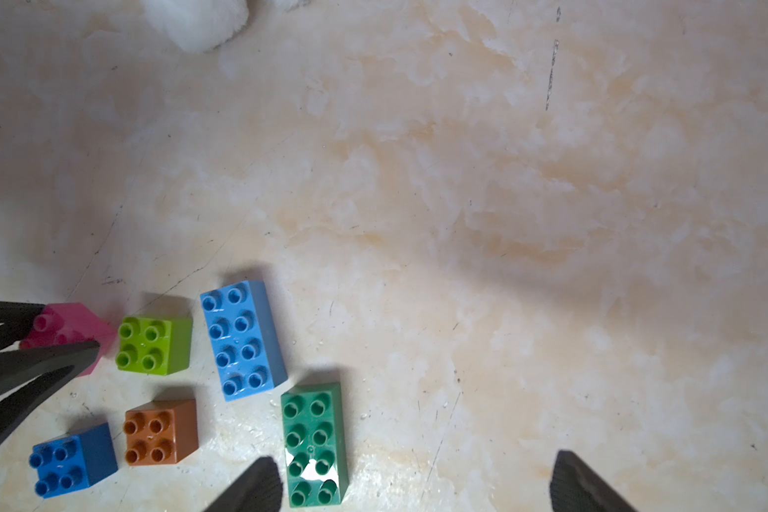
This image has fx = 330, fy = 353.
If the arms must not cross, with one working from the image's left and the other from its right, which object goes to the left arm, the long dark green brick located at (315, 443) or the dark blue brick located at (72, 458)?
=> the dark blue brick
If this photo were mirrored horizontally, which would appear on the left, the dark blue brick located at (72, 458) or the long dark green brick located at (315, 443)?
=> the long dark green brick
